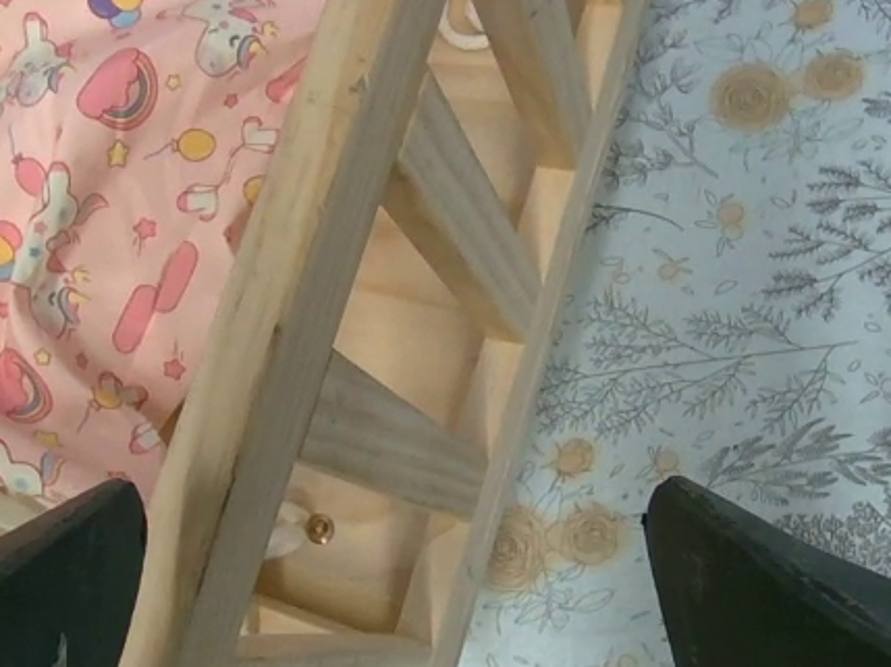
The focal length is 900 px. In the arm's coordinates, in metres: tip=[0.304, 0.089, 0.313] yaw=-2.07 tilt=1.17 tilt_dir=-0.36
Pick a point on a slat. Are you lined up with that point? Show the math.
Slat: pixel (443, 202)
Where the gripper would land if it went straight down: (603, 588)
Gap right in the image ≈ -0.009 m
Gap up in the image ≈ 0.087 m
Image right, in the arm's axes = (cos(yaw), sin(yaw)) = (cos(-2.07), sin(-2.07)) = (-0.479, -0.878)
Image up, in the arm's axes = (-sin(yaw), cos(yaw)) = (0.878, -0.479)
Move = gap right × image right + gap up × image up = -0.009 × (-0.479, -0.878) + 0.087 × (0.878, -0.479) = (0.081, -0.034) m
Goal = tip + move = (0.304, 0.089) + (0.081, -0.034) = (0.385, 0.055) m
Length of the move = √(0.081² + (-0.034)²) = 0.088 m
Lined up (within 0.02 m)? 0.088 ≥ 0.02, so no
